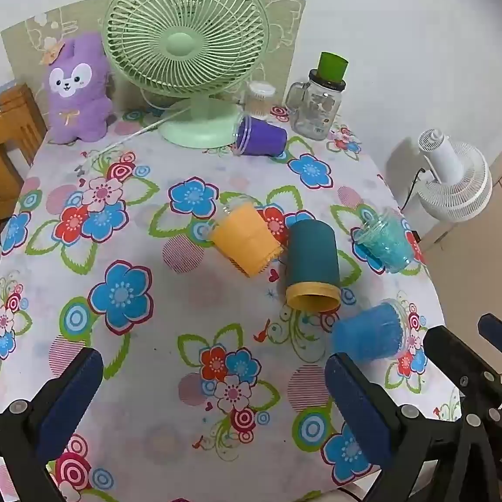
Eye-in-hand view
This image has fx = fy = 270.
**Moving the green desk fan and the purple plush toy only sideways so that one eclipses the other as seen from the camera, which gets eclipsed, the green desk fan or the purple plush toy?**
the purple plush toy

**Viewed from the camera, which direction does the turquoise glitter cup at (384, 244) move if it trades places with the purple plush toy: left or right?**
left

**If a flash went off at the camera, which object would its light reach first, the blue cup at (369, 334) or the purple cup at (260, 137)?**
the blue cup

**In standard image pixel coordinates, would the check x(the green cap at (332, 67)) < x(the green desk fan) pass?**
no

**If something is placed just left of the purple plush toy in the picture, is it on the side of the purple plush toy that faces the green desk fan?**
no

